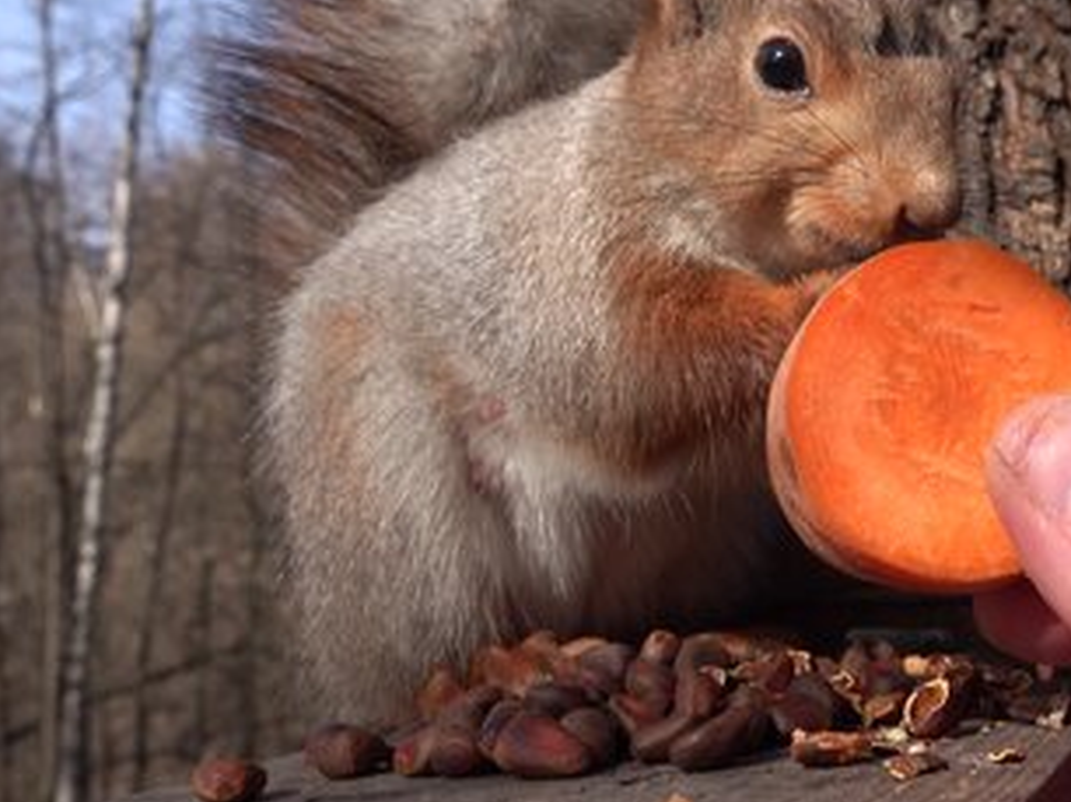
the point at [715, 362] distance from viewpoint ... 352 mm.
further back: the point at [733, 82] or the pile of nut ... The point at [733, 82].
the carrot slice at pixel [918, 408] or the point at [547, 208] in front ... The carrot slice at pixel [918, 408].
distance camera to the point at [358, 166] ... 426 mm.
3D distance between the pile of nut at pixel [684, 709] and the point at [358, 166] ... 166 mm.
